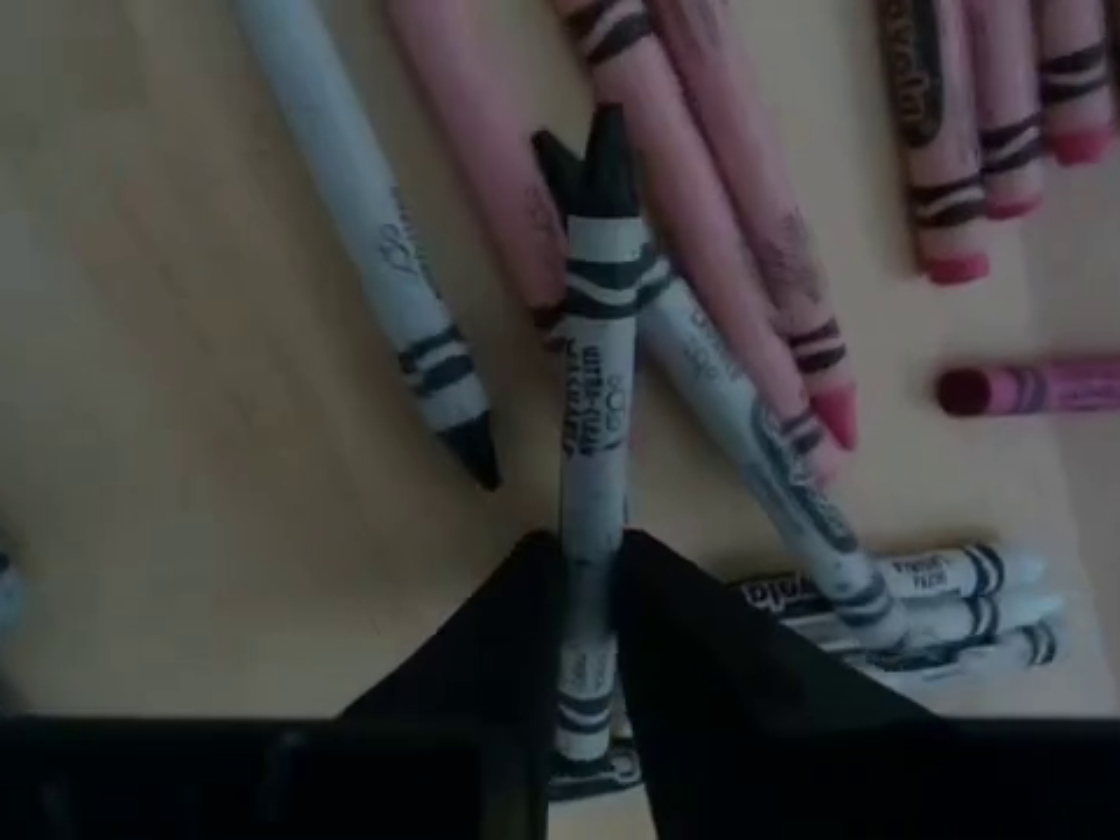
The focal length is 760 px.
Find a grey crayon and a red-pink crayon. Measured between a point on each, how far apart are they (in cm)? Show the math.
Grey crayon: at (607, 225), depth ≈ 8.4 cm
Red-pink crayon: at (747, 178), depth ≈ 9.8 cm
Offset across the image ≈ 2.2 cm
Depth offset = 9.8 − 8.4 = 1.4 cm
Distance = √(offset across the image² + depth offset²) = √(2.2² + 1.4²) = 2.6 cm
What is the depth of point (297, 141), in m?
0.086
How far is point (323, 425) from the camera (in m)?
0.096
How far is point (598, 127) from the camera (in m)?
0.084
